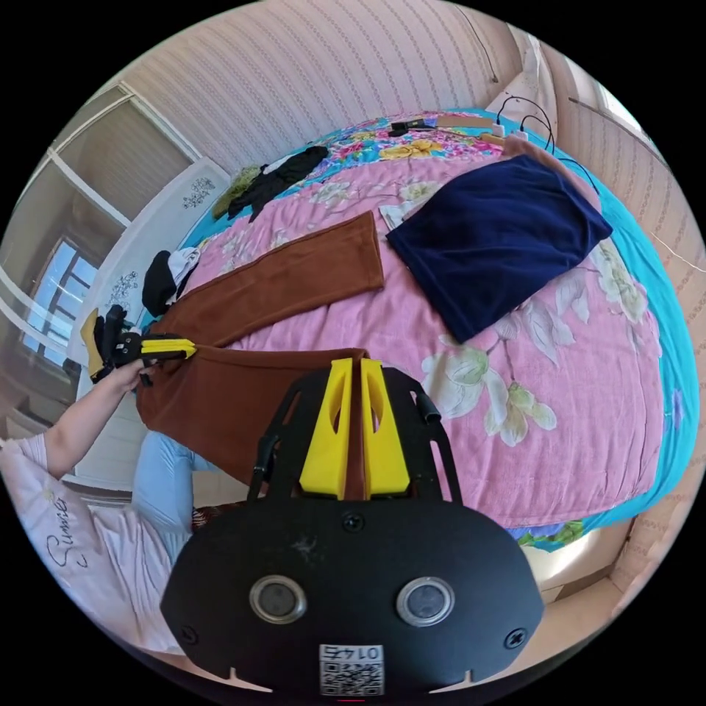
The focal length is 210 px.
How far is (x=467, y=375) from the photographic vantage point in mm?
214

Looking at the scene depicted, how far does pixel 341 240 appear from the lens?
37.5cm

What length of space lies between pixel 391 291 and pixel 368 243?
12.6cm

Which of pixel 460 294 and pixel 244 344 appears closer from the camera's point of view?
pixel 460 294

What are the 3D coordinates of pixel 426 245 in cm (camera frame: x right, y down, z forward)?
(11.7, -17.6, 28.0)

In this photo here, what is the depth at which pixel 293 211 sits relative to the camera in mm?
524

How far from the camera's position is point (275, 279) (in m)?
0.412

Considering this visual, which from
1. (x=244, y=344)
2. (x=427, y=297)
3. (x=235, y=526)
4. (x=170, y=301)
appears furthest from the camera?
(x=170, y=301)

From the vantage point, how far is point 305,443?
7.1 cm

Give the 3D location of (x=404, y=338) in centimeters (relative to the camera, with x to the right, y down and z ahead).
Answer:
(7.0, -2.7, 25.9)

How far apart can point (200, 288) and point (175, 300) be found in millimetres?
285

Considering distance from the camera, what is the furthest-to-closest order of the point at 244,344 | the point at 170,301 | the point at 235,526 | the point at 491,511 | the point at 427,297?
the point at 170,301
the point at 244,344
the point at 427,297
the point at 491,511
the point at 235,526

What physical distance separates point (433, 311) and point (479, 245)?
11.2 centimetres

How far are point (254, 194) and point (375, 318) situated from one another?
1.051 m

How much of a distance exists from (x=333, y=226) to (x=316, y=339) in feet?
0.935

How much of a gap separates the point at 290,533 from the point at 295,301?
35.3cm

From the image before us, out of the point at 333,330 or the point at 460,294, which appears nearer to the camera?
the point at 460,294

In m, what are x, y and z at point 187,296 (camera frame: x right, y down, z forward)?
(-0.649, -0.253, 0.647)

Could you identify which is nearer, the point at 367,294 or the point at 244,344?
the point at 367,294

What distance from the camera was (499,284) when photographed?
0.194 m

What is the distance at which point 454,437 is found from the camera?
7.84 inches

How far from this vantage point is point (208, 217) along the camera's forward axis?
114.3cm

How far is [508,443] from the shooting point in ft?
0.568
